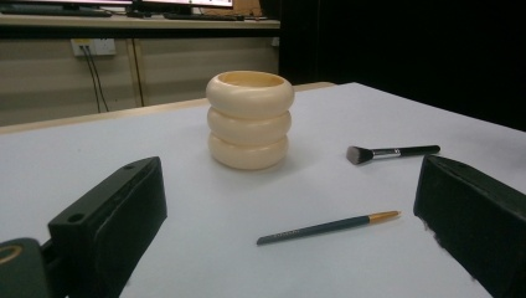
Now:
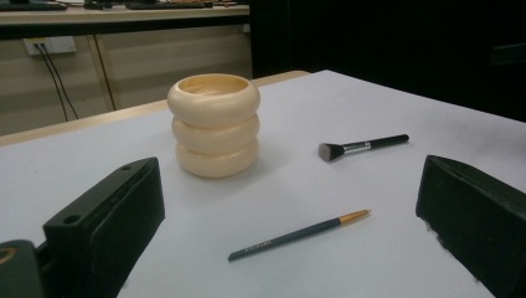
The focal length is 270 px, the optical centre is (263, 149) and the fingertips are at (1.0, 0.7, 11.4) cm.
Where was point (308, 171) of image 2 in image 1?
[336, 172]
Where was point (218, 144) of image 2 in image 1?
[251, 136]
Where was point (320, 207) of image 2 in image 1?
[348, 205]
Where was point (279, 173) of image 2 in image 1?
[307, 171]
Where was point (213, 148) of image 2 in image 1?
[246, 139]
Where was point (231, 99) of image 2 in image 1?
[267, 93]
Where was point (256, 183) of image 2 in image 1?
[284, 178]
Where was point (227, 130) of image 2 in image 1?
[260, 123]
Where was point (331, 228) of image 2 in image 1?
[360, 225]
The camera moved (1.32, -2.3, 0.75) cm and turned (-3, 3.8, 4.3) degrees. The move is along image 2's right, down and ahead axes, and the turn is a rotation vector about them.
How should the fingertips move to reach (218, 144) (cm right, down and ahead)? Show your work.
Match in image 1: (251, 136)
Lens distortion: small
With the camera's turn undone = (251, 136) rotated by (3, -3.8, -4.3) degrees = (231, 123)
Parallax in y = 123 - 144 = -21 px
Pixels from centre = 123 - 149 = -26 px
Depth = (focal length × move down - pixels from centre × move ahead) / parallax = (270 × (-2.3) - (-26) × 0.75) / (-21) = (-621 - (-19.5)) / (-21) = -601.5 / (-21) = 28.6 cm
Right of the camera = (x - centre x) × depth / focal length = (218 - 263) × 28.6 / 270 = -4.8 cm
Down from the camera = (y - centre y) × depth / focal length = (144 - 149) × 28.6 / 270 = -0.5 cm
Offset = (right, down, depth) - fingertips = (-4.8, -0.5, 28.6) - (1.0, 0.7, 11.4) = (-5.8, -1.2, 17.2) cm
Would the fingertips close on that exact spot? no
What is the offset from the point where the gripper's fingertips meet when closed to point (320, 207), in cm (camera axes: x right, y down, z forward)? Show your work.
Match in image 1: (348, 205)
Lens distortion: small
With the camera's turn undone = (348, 205) rotated by (3, -3.8, -4.3) degrees = (331, 184)
Parallax in y = 184 - 207 = -23 px
Pixels from centre = 184 - 149 = 35 px
Depth = (focal length × move down - pixels from centre × move ahead) / parallax = (270 × (-2.3) - 35 × 0.75) / (-23) = (-621 - 26.25) / (-23) = -647.25 / (-23) = 28.1 cm
Right of the camera = (x - centre x) × depth / focal length = (320 - 263) × 28.1 / 270 = 5.9 cm
Down from the camera = (y - centre y) × depth / focal length = (207 - 149) × 28.1 / 270 = 6.0 cm
Offset = (right, down, depth) - fingertips = (5.9, 6.0, 28.1) - (1.0, 0.7, 11.4) = (4.9, 5.3, 16.7) cm
Would the fingertips close on that exact spot? no
